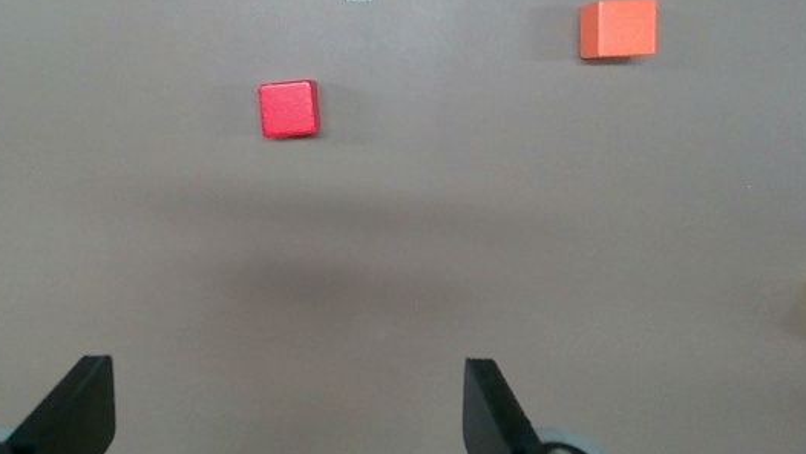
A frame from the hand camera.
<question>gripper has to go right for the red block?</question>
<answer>No</answer>
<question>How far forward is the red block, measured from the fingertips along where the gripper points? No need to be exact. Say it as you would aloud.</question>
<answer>Fifteen inches</answer>
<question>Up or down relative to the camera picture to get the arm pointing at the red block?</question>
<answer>Up</answer>
